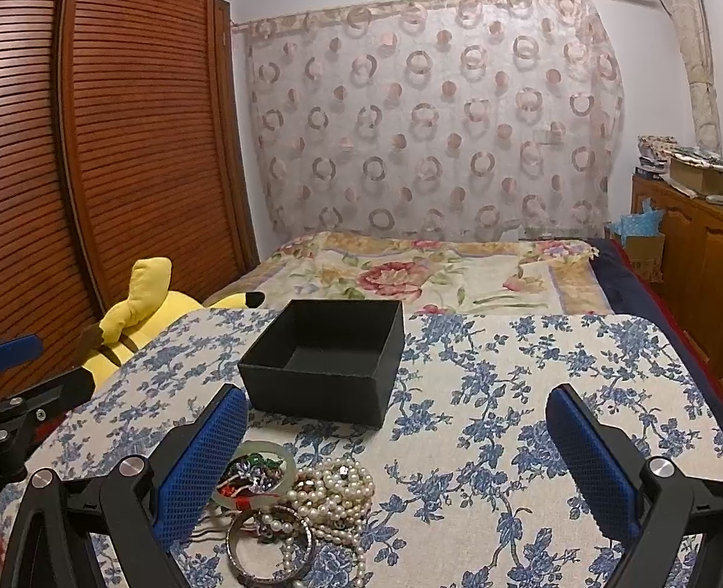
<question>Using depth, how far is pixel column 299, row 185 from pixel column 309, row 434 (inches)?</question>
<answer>87.4 in</answer>
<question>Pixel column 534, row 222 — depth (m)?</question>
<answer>2.039 m</answer>
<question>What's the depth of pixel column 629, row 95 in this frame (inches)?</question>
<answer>60.6 in</answer>
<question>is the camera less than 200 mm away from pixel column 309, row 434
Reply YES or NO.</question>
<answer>NO</answer>
